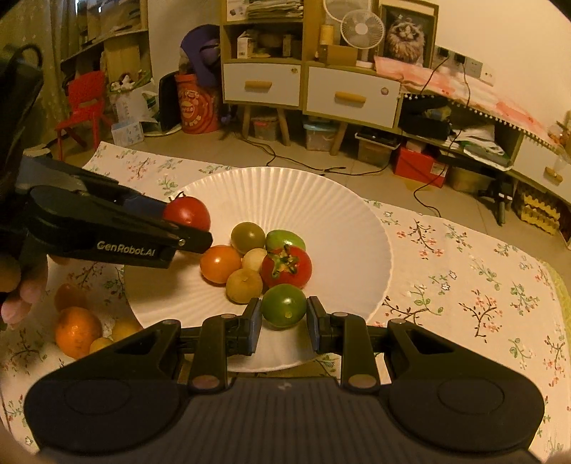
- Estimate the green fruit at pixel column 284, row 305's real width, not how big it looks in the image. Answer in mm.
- It measures about 20 mm.
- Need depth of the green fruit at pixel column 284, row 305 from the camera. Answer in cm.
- Approximately 11.6 cm.
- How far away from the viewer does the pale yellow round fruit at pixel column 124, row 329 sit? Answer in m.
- 0.129 m from the camera.
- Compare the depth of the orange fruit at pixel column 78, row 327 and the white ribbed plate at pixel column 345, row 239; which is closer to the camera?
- The nearer one is the orange fruit.
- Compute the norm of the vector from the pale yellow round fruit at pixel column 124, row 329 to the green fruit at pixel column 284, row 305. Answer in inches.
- roughly 3.8 in
